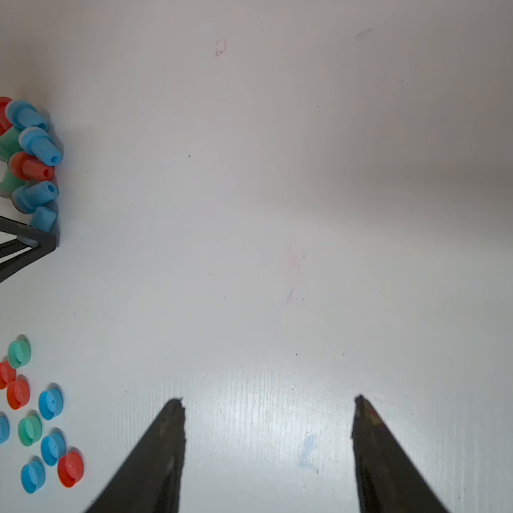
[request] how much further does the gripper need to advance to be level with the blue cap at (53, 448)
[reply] 12.7 centimetres.
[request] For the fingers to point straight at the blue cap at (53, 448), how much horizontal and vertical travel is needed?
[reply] Left: 20.9 centimetres, then down: 21.7 centimetres.
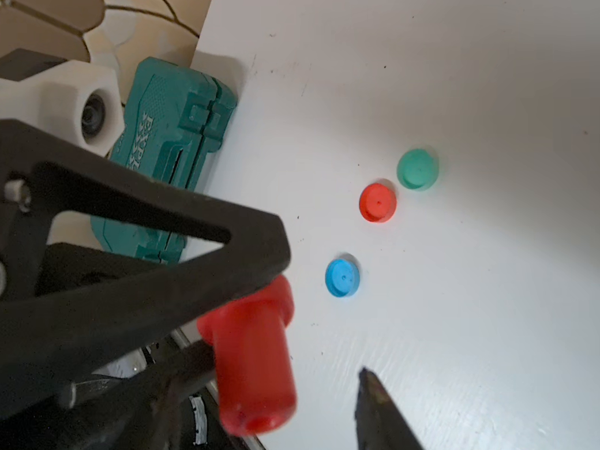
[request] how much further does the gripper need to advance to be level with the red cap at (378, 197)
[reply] 17.8 centimetres.
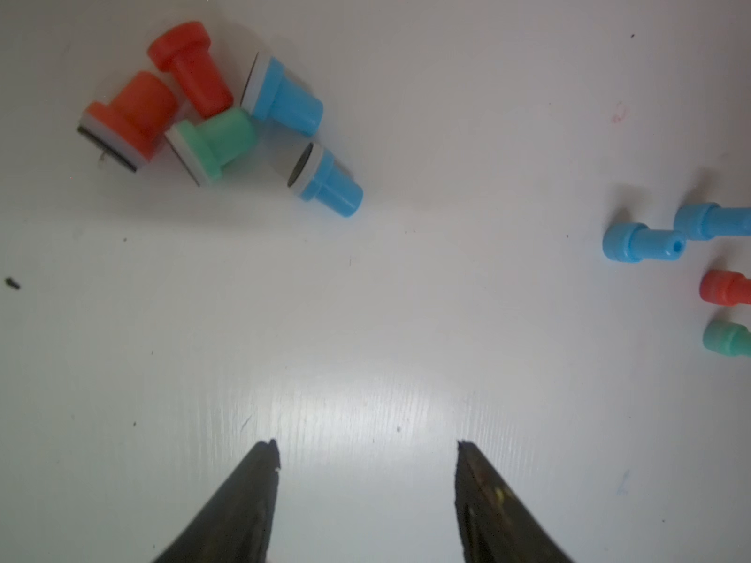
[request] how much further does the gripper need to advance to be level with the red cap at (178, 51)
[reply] 9.5 centimetres.
